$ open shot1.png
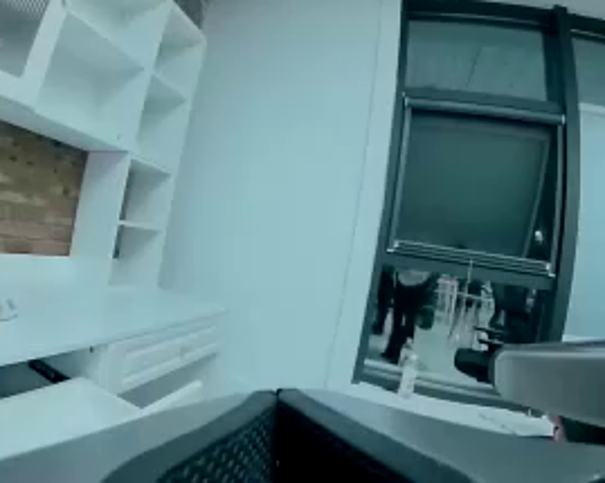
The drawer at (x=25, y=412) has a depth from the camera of 0.5 metres.
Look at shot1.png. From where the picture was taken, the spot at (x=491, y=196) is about 1.6 metres away.
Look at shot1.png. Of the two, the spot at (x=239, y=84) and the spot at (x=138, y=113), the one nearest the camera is the spot at (x=138, y=113).
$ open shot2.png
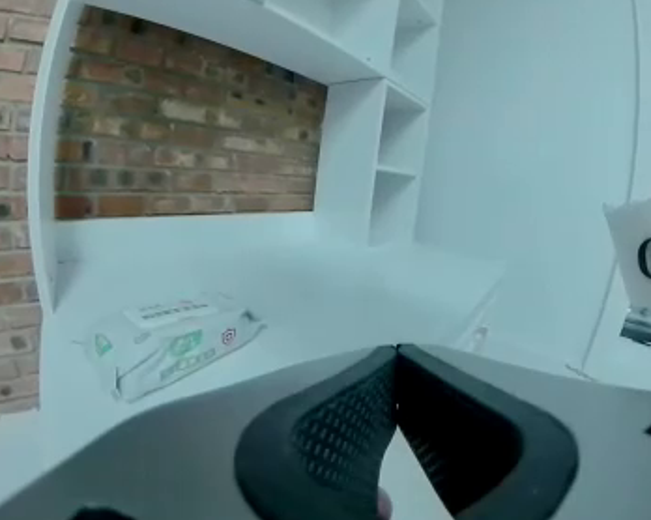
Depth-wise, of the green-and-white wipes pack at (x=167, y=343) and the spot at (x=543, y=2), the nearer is the green-and-white wipes pack at (x=167, y=343).
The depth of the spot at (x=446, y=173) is 1.1 metres.
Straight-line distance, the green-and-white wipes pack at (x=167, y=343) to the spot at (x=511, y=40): 1.4 metres.
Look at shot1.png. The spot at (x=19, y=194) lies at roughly 0.9 metres from the camera.
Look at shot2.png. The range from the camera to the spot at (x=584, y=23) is 0.6 metres.
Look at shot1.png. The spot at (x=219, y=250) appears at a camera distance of 1.5 metres.
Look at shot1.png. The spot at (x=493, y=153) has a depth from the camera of 1.6 metres.
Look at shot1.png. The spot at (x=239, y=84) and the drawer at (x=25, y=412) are 1.6 metres apart.
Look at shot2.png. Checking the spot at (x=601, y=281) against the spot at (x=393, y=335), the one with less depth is the spot at (x=393, y=335).
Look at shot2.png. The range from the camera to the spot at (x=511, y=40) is 0.8 metres.
